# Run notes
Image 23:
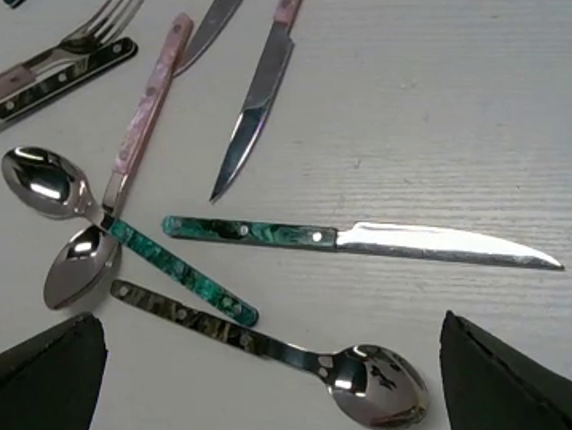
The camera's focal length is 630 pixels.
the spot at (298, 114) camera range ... 15.4 inches
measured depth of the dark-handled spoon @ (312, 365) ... 13.7 inches
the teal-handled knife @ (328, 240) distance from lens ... 14.2 inches
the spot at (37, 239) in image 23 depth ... 17.3 inches
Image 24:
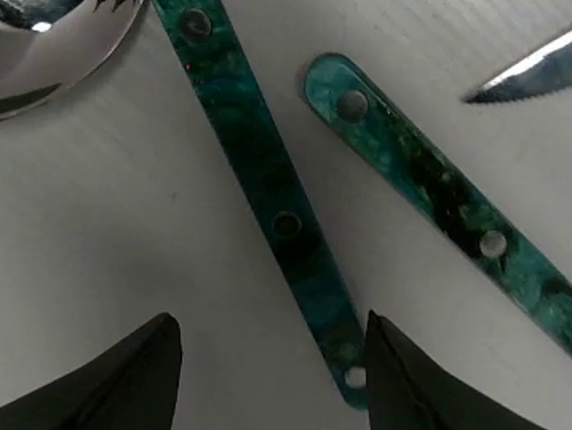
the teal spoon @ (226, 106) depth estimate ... 5.3 inches
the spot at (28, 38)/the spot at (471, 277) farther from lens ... the spot at (471, 277)
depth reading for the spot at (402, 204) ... 5.9 inches
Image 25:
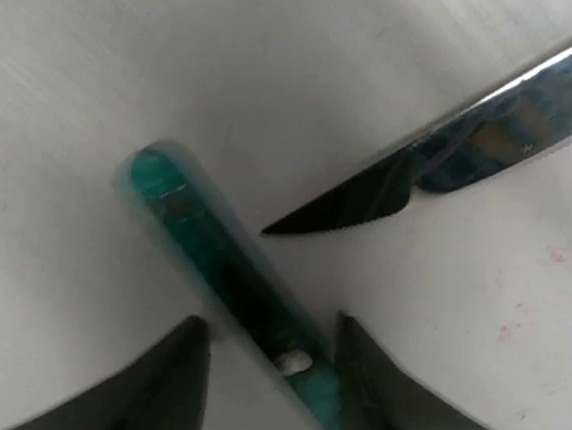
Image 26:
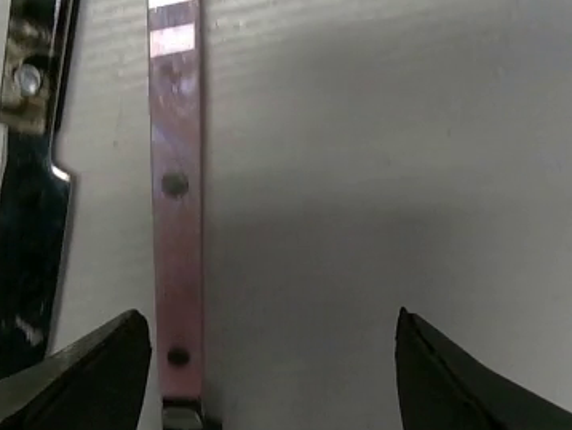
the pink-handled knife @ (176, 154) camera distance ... 6.2 inches
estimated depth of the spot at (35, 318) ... 6.6 inches
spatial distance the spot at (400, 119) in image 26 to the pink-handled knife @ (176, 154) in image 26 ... 2.2 inches
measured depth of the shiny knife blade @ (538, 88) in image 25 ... 4.9 inches
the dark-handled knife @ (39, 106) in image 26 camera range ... 5.9 inches
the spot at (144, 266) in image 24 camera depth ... 6.2 inches
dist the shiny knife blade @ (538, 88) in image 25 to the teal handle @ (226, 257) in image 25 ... 2.9 inches
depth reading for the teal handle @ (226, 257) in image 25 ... 5.5 inches
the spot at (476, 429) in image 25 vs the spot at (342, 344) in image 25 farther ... the spot at (342, 344) in image 25
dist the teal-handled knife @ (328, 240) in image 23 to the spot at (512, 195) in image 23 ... 4.1 inches
